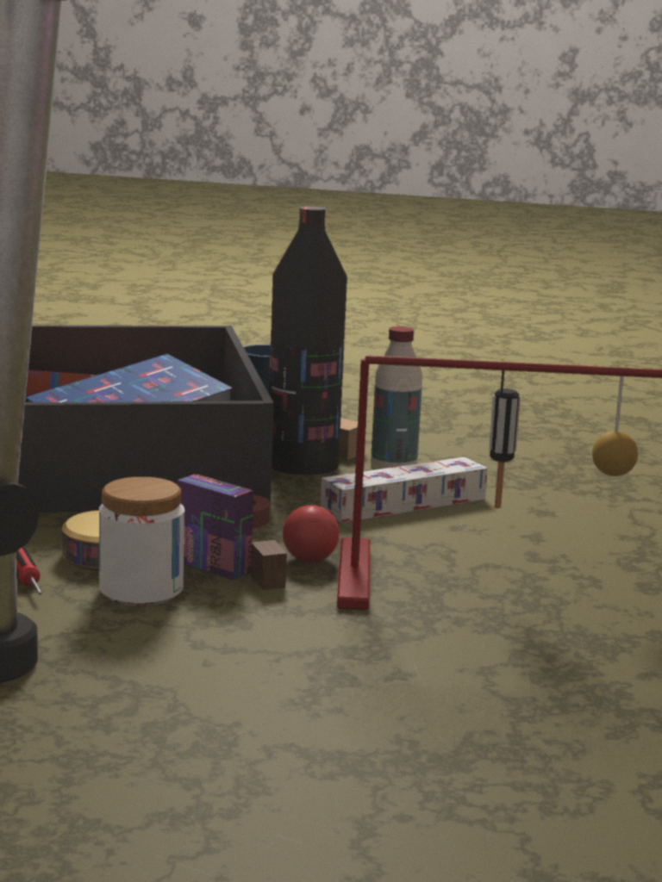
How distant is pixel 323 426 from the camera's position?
166.6cm

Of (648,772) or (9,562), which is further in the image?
(9,562)

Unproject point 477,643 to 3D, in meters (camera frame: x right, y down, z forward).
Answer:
(0.129, 0.178, 1.236)

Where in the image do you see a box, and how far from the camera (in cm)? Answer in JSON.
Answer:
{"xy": [406, 488], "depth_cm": 155.2}

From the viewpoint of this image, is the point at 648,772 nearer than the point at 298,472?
Yes

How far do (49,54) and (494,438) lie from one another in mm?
543

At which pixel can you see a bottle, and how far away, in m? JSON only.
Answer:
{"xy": [308, 350], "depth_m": 1.633}

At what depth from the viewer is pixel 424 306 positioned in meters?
2.725

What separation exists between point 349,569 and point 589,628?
235 millimetres

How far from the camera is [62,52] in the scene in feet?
15.124

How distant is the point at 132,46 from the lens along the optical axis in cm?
456.0

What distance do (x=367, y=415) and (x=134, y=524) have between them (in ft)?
2.408

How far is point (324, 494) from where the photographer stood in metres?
1.543

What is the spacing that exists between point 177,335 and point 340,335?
317 mm

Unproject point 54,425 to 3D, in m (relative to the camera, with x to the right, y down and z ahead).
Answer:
(-0.292, -0.016, 1.488)

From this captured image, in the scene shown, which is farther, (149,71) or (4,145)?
(149,71)

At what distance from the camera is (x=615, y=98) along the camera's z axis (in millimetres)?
4316

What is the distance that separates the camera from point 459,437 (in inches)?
73.25

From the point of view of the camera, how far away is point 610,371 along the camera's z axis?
4.273 ft
